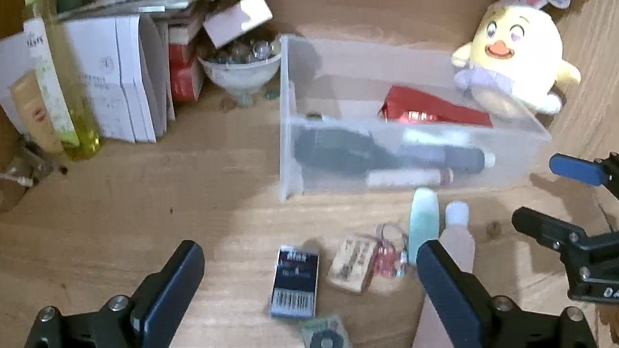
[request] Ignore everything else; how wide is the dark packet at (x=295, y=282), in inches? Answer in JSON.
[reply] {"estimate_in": 1.1}
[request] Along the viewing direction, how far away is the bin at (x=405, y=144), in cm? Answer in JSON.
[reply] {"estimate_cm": 20.0}
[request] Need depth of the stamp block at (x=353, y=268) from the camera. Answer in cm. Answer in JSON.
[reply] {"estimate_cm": 17.4}
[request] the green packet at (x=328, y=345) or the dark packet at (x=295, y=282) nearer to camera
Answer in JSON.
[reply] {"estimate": "green packet"}
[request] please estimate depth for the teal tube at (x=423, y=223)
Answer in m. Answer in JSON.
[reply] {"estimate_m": 0.207}
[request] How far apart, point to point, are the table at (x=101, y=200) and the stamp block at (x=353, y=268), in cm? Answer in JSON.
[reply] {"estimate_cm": 21.9}
